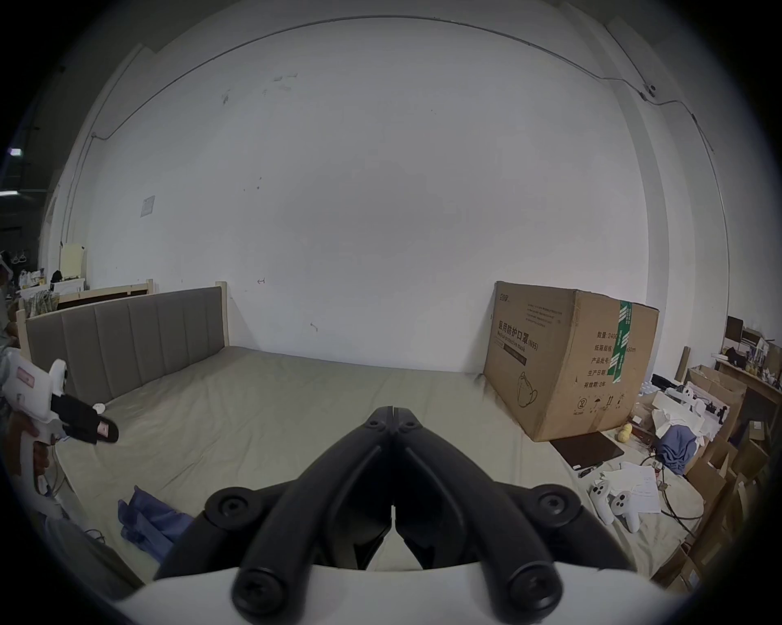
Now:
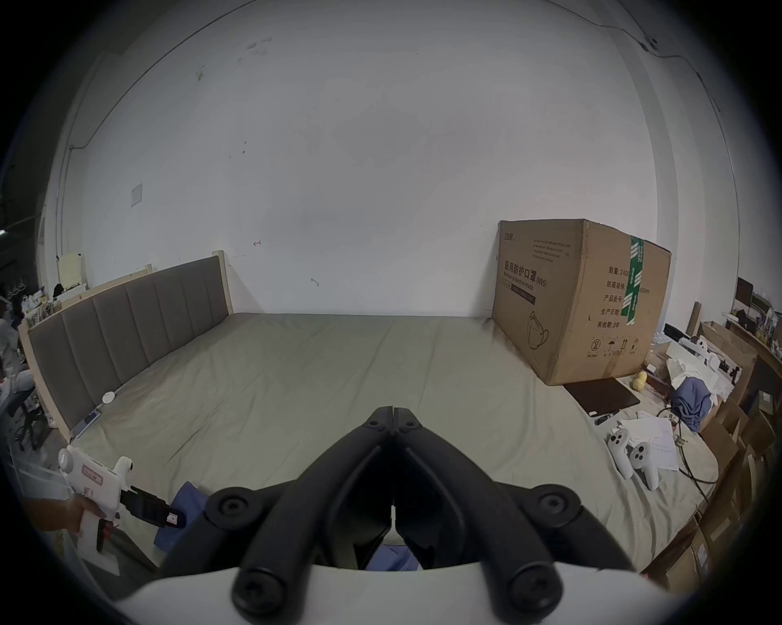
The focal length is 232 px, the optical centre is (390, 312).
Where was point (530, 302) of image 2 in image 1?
[521, 363]
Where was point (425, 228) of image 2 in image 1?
[426, 285]
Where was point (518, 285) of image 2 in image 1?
[511, 345]
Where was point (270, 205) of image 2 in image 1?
[278, 245]
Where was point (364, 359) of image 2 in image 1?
[360, 411]
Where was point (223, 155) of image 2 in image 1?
[238, 186]
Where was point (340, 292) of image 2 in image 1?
[338, 339]
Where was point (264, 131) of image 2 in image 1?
[281, 170]
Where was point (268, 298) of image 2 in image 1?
[266, 336]
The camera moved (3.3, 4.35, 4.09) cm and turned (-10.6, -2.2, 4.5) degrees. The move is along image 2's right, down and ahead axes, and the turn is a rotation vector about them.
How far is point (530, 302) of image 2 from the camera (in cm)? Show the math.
Same point in image 1: (521, 363)
Lens distortion: too large to triangulate
Depth ≈ 74.9 cm
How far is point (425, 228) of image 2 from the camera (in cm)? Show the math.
Same point in image 1: (426, 285)
Lens distortion: small
Without the rotation = (426, 285) rotated by (10.6, 2.2, -4.5) degrees = (433, 236)
Disparity in x = 433 - 425 = 8 px, too small to triangulate
Depth ≈ 104.0 cm
